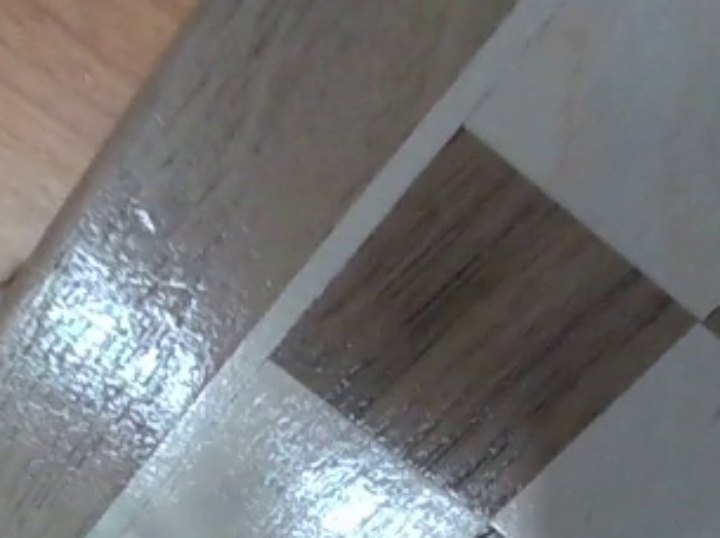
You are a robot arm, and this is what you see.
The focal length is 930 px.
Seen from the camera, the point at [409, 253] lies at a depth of 4 in.
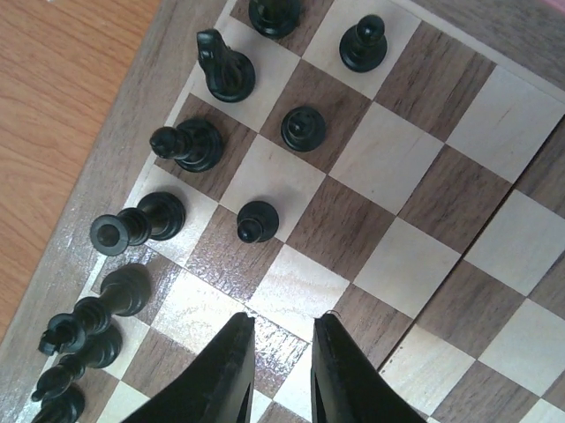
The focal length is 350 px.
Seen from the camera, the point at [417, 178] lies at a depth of 5 in.
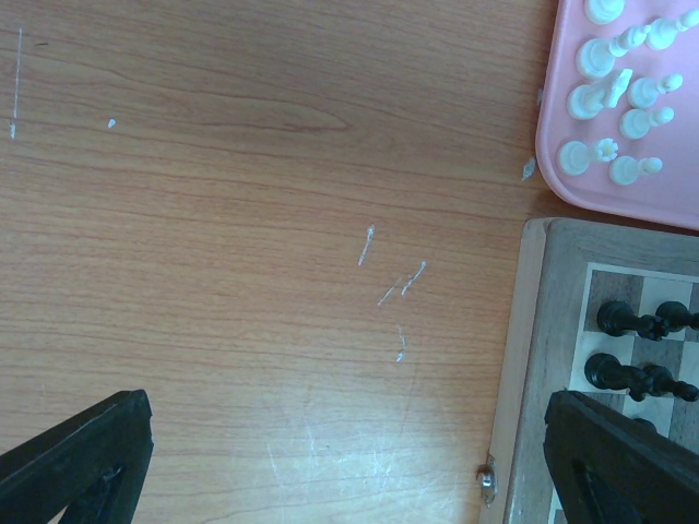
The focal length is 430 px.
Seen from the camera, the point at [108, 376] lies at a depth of 8 in.
